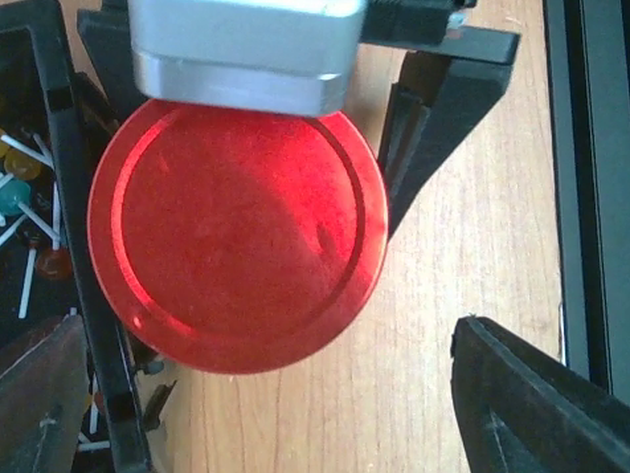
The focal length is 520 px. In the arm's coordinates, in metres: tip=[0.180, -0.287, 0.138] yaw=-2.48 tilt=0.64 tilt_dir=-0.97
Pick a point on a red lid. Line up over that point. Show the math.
Red lid: pixel (238, 221)
Spot straight below the gripper: (269, 345)
Error right in the picture ≈ -0.007 m
Error up in the picture ≈ 0.024 m
Picture right, in the arm's axes = (cos(yaw), sin(yaw)) = (cos(-2.48), sin(-2.48)) = (-0.789, -0.614)
Picture up, in the arm's axes = (-sin(yaw), cos(yaw)) = (0.614, -0.789)
Move = error right · picture right + error up · picture up = -0.007 · (-0.789, -0.614) + 0.024 · (0.614, -0.789) = (0.020, -0.015) m
Target = tip + move = (0.180, -0.287) + (0.020, -0.015) = (0.200, -0.302) m
Length of the move = √(0.020² + (-0.015)²) = 0.025 m
Lined up to begin with (within 0.02 m)? 0.025 ≥ 0.02, so no
